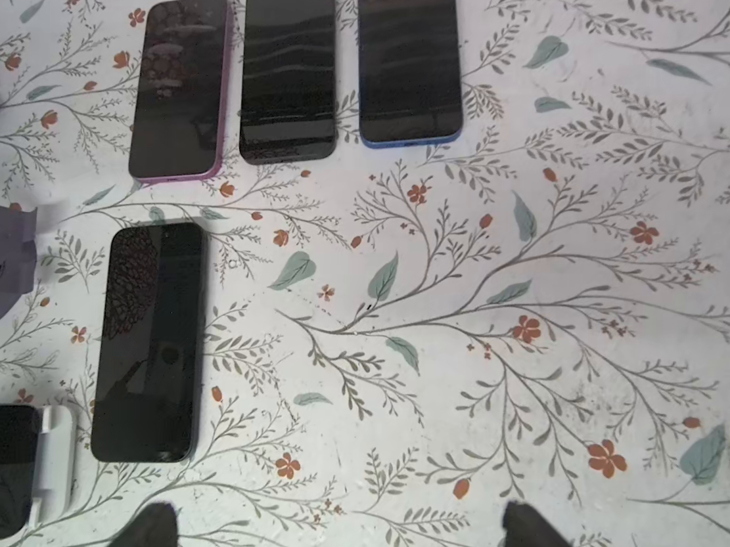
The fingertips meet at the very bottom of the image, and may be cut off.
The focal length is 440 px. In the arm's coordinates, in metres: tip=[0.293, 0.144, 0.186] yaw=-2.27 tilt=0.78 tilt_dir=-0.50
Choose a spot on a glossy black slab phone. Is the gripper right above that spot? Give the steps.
Glossy black slab phone: pixel (154, 299)
Where the gripper would land: (391, 460)
Offset right in the picture ≈ -0.156 m
Offset up in the picture ≈ 0.095 m
Picture right, in the arm's axes = (cos(yaw), sin(yaw)) = (cos(-2.27), sin(-2.27)) = (-0.644, -0.765)
Picture up, in the arm's axes = (-sin(yaw), cos(yaw)) = (0.765, -0.644)
Move = offset right × picture right + offset up × picture up = -0.156 × (-0.644, -0.765) + 0.095 × (0.765, -0.644) = (0.173, 0.058) m
Goal = tip + move = (0.293, 0.144) + (0.173, 0.058) = (0.466, 0.202) m
Length of the move = √(0.173² + 0.058²) = 0.182 m
Lined up (within 0.02 m)? 0.182 ≥ 0.02, so no
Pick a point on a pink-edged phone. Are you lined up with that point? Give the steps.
Pink-edged phone: pixel (176, 132)
Where the gripper would land: (391, 460)
Offset right in the picture ≈ -0.151 m
Offset up in the picture ≈ 0.214 m
Picture right, in the arm's axes = (cos(yaw), sin(yaw)) = (cos(-2.27), sin(-2.27)) = (-0.644, -0.765)
Picture up, in the arm's axes = (-sin(yaw), cos(yaw)) = (0.765, -0.644)
Move = offset right × picture right + offset up × picture up = -0.151 × (-0.644, -0.765) + 0.214 × (0.765, -0.644) = (0.261, -0.022) m
Goal = tip + move = (0.293, 0.144) + (0.261, -0.022) = (0.554, 0.122) m
Length of the move = √(0.261² + (-0.022)²) = 0.262 m
Lined up (within 0.02 m)? 0.262 ≥ 0.02, so no
